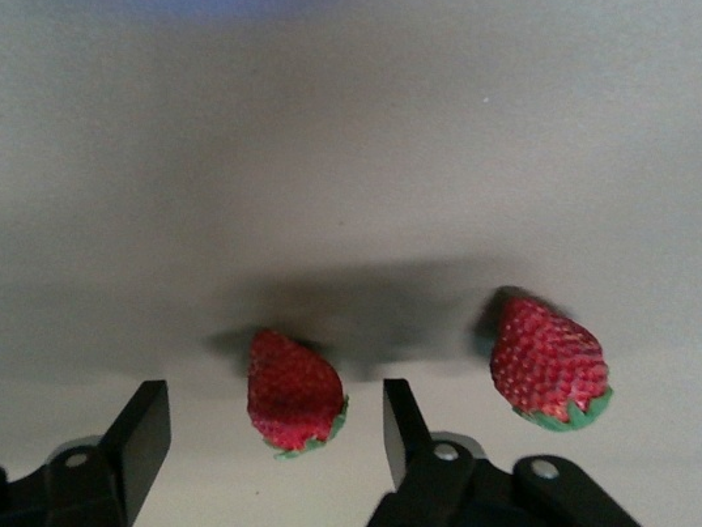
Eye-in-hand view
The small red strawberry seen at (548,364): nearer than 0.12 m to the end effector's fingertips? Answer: Yes.
